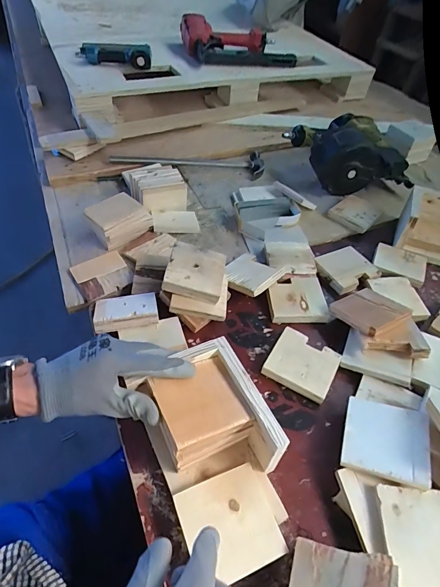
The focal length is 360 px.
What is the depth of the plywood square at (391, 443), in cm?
41.9
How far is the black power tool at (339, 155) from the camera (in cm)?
84.2
